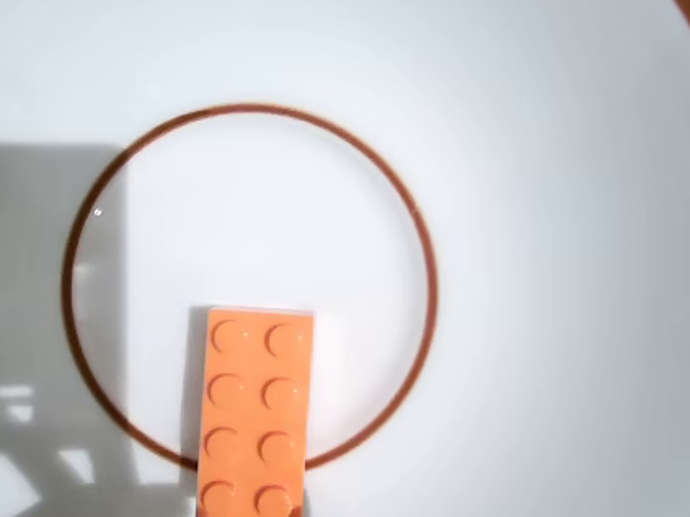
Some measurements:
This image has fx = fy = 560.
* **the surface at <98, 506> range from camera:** 10.9 cm
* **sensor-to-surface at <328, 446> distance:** 11.7 cm
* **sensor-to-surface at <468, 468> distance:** 11.7 cm
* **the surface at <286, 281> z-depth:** 12.0 cm
